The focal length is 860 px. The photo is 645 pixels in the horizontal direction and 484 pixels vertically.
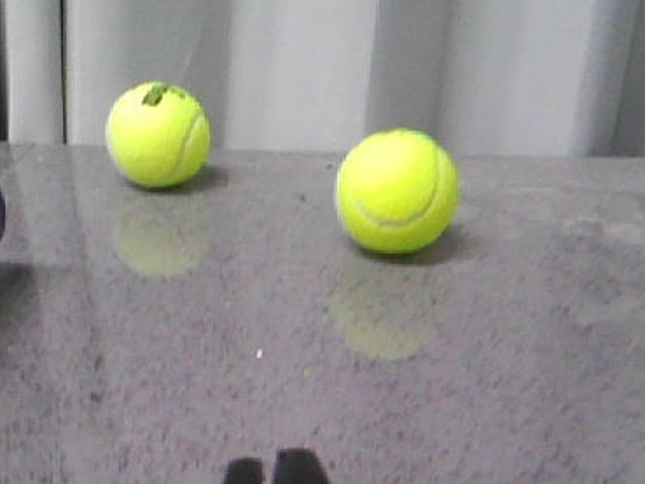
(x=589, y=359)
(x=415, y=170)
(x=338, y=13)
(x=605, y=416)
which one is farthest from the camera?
(x=338, y=13)

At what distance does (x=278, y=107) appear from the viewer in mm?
683

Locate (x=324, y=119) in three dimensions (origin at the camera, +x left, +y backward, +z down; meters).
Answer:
(-0.001, -0.681, -0.096)

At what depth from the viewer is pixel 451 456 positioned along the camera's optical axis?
0.306 metres

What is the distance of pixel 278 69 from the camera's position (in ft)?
2.203

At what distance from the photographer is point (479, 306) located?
424mm

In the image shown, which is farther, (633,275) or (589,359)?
(633,275)

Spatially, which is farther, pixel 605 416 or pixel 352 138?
pixel 352 138

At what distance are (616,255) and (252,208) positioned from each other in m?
0.215

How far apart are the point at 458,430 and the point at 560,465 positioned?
37 mm

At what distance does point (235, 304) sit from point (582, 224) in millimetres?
242

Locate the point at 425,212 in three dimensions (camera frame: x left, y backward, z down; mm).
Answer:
(-54, -458, -15)

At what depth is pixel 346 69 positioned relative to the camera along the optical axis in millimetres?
664

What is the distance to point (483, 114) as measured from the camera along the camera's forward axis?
2.275 ft

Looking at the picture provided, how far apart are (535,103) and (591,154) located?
0.207ft

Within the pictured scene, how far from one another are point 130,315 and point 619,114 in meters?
0.474

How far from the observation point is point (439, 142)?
71.0 cm

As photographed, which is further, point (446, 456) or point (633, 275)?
point (633, 275)

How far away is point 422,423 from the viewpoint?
1.066 feet

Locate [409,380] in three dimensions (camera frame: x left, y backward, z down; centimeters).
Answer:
(-3.6, -35.4, 5.7)

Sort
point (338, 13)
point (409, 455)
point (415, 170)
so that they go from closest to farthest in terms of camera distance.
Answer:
point (409, 455), point (415, 170), point (338, 13)

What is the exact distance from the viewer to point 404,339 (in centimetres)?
38.6

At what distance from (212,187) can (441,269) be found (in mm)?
187
